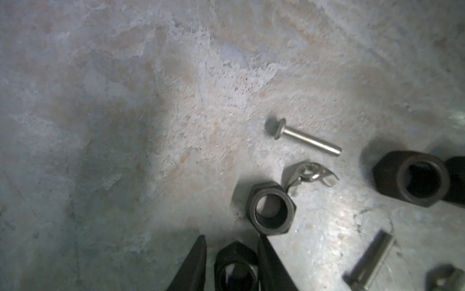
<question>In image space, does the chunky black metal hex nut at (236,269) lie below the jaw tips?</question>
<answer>Yes</answer>
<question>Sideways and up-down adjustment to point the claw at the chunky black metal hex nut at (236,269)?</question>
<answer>0.3 centimetres right; 0.5 centimetres down</answer>
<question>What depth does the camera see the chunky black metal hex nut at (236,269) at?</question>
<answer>About 8.6 centimetres</answer>
